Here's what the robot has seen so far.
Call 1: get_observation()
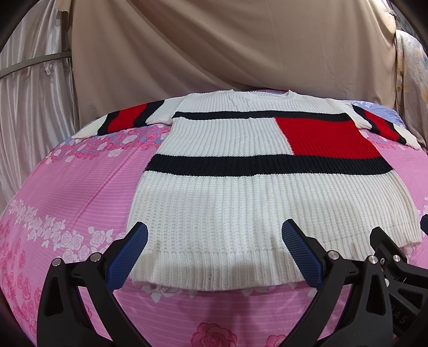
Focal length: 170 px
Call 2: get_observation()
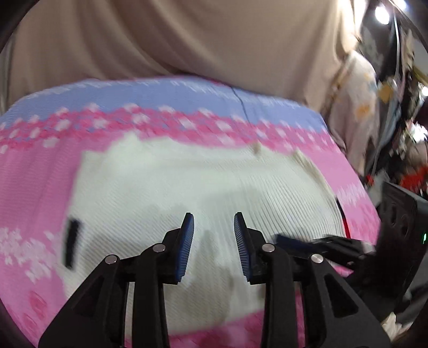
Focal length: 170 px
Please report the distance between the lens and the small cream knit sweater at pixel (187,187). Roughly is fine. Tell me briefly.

Looks like 21 centimeters.

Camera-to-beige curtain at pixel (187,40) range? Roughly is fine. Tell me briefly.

37 centimeters or so.

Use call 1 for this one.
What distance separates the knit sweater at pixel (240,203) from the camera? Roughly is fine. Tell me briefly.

16 centimeters.

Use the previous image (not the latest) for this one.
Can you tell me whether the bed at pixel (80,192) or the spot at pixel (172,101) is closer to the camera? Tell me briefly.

The bed at pixel (80,192) sits closer.

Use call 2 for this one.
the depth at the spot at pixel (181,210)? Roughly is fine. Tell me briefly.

Roughly 19 centimeters from the viewpoint.

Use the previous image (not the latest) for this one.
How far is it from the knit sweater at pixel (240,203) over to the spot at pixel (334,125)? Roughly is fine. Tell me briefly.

Best guess: 27 centimeters.

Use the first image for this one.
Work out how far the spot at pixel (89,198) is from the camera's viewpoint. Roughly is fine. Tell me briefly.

20 centimeters.

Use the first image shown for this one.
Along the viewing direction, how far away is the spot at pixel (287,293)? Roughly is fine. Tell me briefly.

Roughly 10 centimeters.

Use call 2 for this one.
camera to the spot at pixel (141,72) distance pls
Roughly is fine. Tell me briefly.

Approximately 46 centimeters.

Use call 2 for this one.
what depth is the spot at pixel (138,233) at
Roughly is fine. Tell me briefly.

I'd say 15 centimeters.

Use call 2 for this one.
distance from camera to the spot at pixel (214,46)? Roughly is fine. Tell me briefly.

Maybe 40 centimeters.

